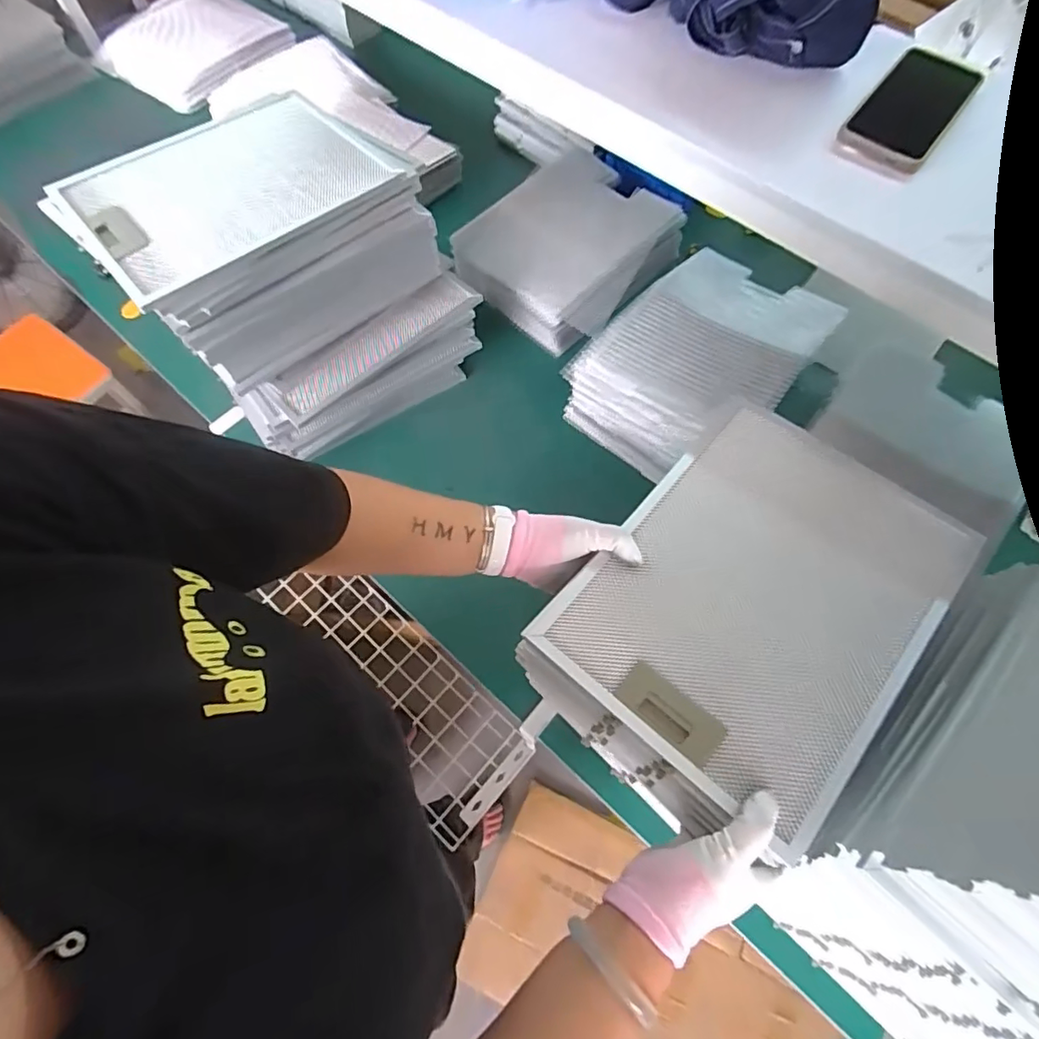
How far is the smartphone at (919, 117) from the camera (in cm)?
50.7
